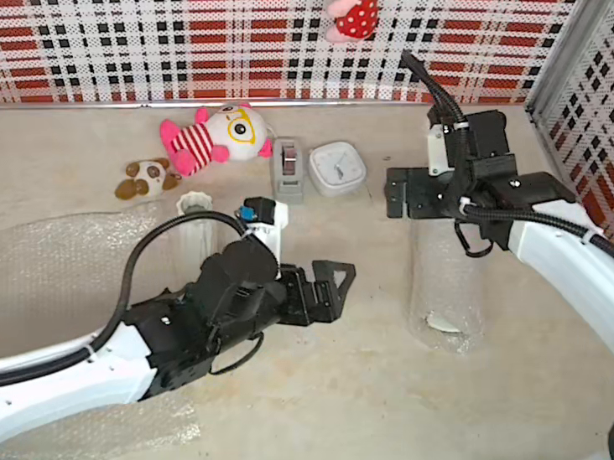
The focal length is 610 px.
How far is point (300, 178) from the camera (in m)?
1.092
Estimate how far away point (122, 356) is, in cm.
54.4
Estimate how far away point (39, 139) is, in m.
1.222
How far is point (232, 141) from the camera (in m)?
1.090
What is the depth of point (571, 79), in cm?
116.8
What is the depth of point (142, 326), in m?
0.582
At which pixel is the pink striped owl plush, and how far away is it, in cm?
(235, 132), 109.0 cm
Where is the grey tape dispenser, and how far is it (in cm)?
(291, 153), 109.0 cm
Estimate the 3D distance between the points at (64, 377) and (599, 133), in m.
1.015
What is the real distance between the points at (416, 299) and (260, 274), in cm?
41.8
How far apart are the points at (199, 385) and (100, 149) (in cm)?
51.3
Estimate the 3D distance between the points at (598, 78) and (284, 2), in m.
0.571
